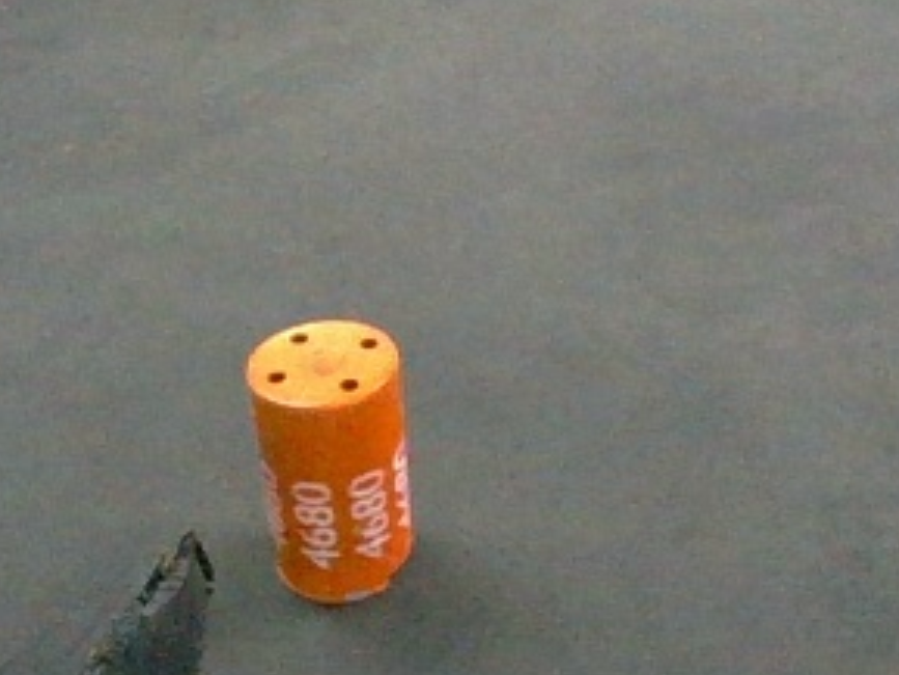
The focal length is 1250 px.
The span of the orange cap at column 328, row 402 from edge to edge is 4.3 cm.
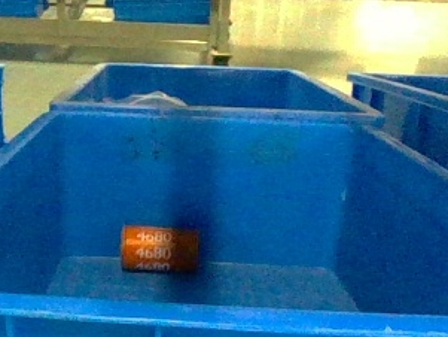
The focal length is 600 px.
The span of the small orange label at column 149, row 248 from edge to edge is 4.4 cm.
